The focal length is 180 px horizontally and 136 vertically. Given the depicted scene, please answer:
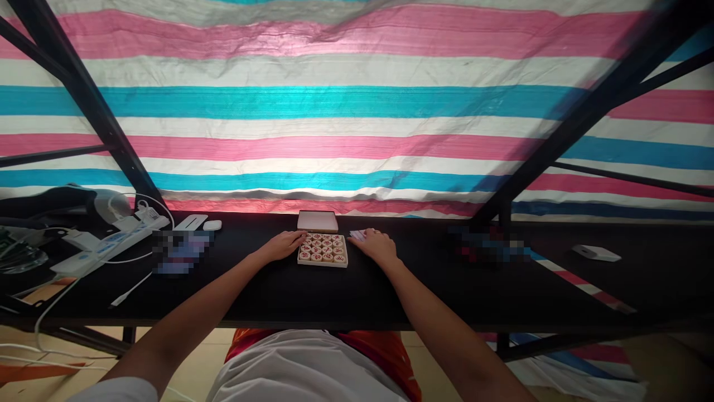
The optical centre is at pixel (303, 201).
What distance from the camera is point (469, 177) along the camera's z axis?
0.522 metres

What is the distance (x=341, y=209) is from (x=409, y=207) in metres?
0.237

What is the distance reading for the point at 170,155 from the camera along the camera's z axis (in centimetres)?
48.2

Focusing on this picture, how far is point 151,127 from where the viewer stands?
1.456 ft

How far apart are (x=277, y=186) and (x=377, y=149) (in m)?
0.312

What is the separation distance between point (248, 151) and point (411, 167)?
17.84 inches

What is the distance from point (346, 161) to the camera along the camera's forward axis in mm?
492

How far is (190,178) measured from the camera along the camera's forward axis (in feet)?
1.732

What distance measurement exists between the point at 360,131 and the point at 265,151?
0.821 ft

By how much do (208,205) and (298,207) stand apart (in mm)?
322

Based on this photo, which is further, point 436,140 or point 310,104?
point 436,140

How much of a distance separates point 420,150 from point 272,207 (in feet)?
1.643

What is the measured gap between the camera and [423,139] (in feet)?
1.556

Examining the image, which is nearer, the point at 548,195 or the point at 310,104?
the point at 310,104

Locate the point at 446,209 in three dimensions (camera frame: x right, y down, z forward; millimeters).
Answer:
(516, 37, 639)

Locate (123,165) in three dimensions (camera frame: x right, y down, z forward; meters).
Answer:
(-0.498, -0.132, 0.494)

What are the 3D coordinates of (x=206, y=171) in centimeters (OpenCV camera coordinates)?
(-26.8, -11.1, 49.2)

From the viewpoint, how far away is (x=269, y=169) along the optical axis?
49.9 cm

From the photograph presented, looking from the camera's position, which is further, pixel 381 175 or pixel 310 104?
pixel 381 175

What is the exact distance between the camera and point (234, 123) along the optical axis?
400mm

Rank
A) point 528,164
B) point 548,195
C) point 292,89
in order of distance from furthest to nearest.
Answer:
1. point 548,195
2. point 528,164
3. point 292,89

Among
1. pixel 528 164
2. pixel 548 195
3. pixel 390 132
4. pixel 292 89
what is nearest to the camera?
pixel 292 89

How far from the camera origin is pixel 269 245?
0.415 meters
